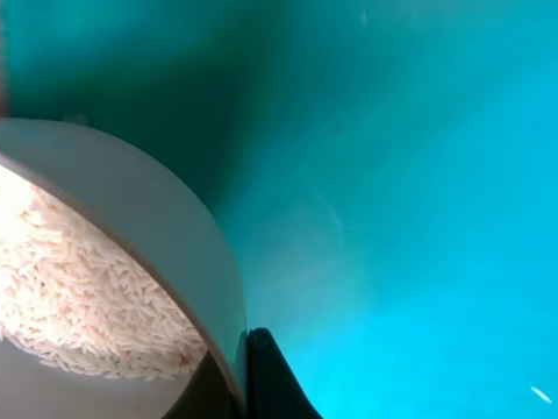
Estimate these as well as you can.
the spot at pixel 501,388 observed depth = 17.6 centimeters
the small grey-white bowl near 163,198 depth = 8.7 centimeters
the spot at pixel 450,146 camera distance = 13.1 centimeters
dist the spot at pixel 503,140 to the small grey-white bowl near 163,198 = 11.0 centimeters
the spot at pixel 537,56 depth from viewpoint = 11.8 centimeters
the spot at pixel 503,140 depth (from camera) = 12.9 centimeters
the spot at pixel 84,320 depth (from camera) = 11.6 centimeters
